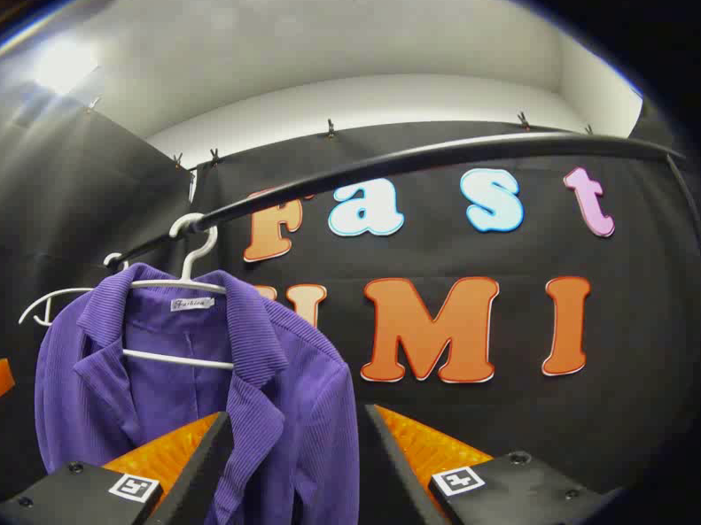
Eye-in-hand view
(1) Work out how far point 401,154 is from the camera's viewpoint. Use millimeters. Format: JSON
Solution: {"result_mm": 199}
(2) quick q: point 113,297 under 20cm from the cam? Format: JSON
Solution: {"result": false}
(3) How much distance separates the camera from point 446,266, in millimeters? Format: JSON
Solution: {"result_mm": 788}
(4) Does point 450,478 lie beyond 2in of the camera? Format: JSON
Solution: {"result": true}
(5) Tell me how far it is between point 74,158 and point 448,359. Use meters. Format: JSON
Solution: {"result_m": 1.378}
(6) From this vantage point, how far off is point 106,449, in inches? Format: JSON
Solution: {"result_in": 7.1}
